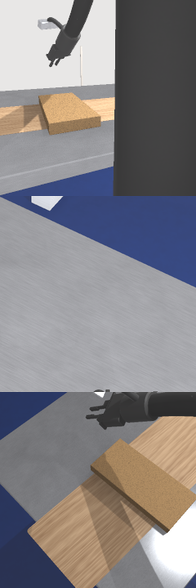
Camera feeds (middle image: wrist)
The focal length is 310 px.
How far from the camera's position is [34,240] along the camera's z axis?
33.4cm

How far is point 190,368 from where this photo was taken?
0.275 metres

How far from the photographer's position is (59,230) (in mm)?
348

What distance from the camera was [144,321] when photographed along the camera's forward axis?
0.296m

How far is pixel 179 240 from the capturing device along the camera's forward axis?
1590 mm

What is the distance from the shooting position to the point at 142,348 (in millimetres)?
279

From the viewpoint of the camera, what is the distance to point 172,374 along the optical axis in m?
0.269

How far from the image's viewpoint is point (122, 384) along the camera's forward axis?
25.6 cm

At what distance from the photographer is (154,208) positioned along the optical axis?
1.705 meters
